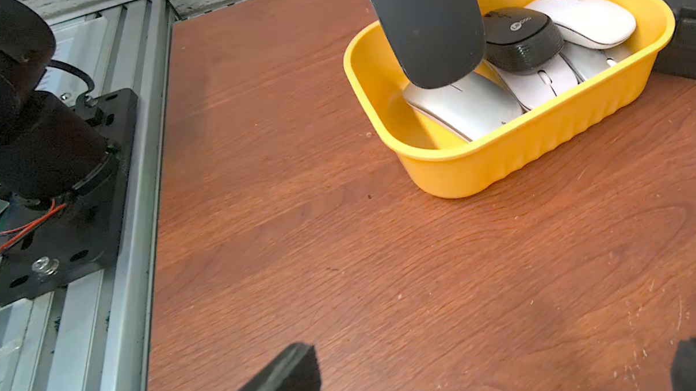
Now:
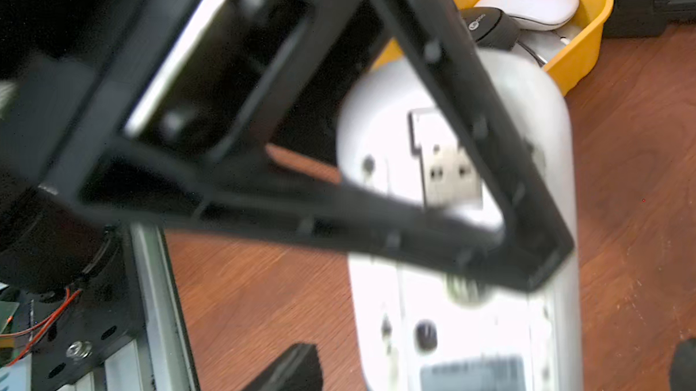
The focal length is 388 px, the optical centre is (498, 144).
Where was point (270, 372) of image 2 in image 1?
on the gripper
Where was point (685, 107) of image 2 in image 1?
out of view
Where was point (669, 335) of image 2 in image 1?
out of view
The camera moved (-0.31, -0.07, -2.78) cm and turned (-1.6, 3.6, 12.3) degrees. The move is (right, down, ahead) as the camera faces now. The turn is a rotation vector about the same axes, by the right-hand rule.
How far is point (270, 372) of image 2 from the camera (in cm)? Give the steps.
In image 1: it moves with the camera, so can't triangulate
Estimated depth: about 8.0 cm
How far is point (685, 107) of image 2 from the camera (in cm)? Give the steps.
In image 1: out of view, so can't triangulate
Estimated depth: about 32.6 cm
